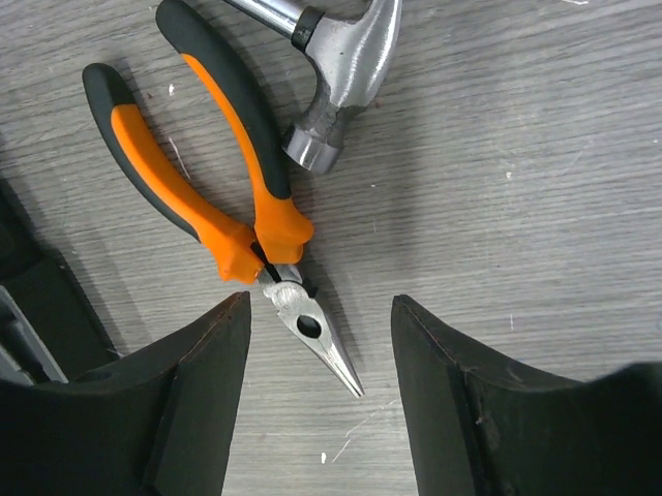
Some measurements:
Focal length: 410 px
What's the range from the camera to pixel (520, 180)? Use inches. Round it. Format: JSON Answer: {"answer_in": 6}
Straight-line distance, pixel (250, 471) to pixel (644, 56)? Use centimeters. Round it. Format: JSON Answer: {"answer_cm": 26}
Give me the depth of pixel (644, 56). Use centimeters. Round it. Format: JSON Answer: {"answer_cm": 12}
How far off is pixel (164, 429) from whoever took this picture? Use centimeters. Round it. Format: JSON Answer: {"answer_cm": 7}
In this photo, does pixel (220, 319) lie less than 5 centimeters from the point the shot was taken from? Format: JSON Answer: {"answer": false}
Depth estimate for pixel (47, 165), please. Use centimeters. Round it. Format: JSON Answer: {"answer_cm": 17}
